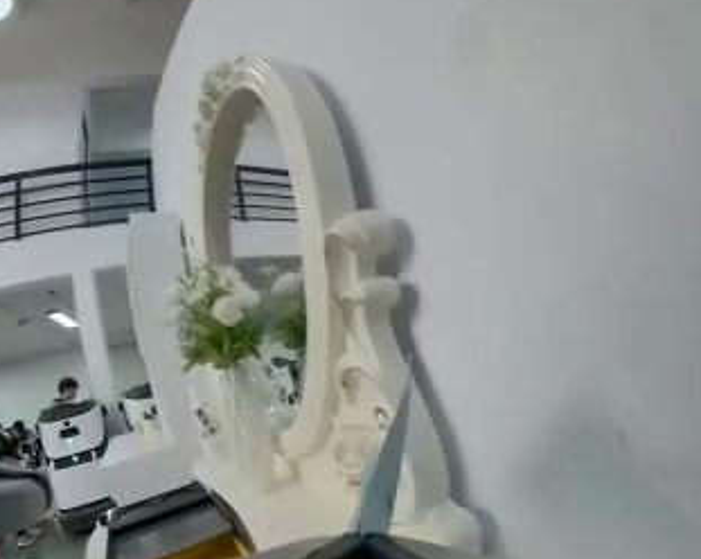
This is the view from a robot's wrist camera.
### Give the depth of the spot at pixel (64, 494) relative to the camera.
1.861m

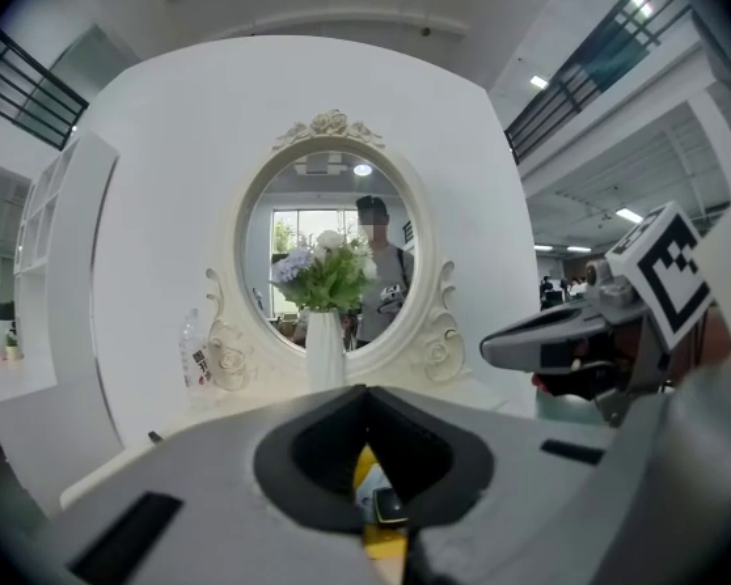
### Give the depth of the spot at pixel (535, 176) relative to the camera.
1.984m

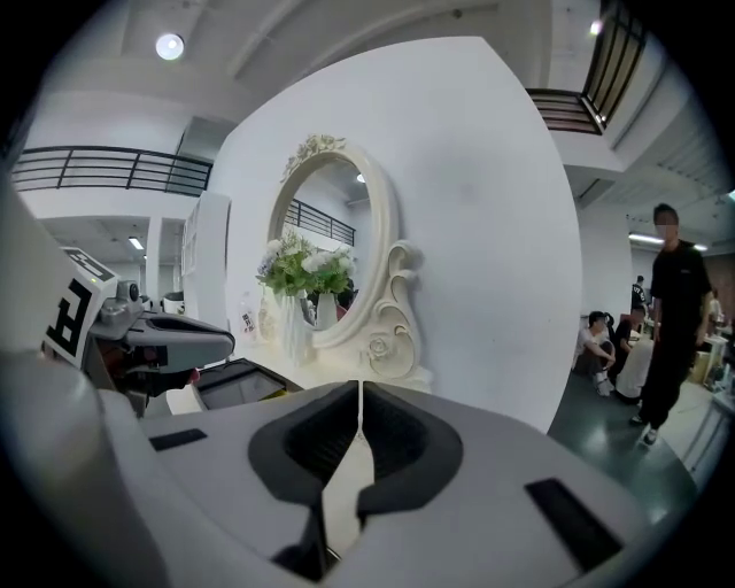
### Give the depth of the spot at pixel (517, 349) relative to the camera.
0.281m

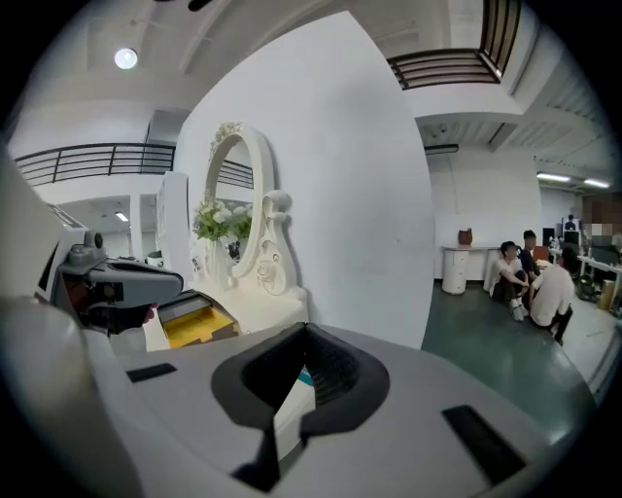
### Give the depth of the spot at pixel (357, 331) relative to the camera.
0.353m

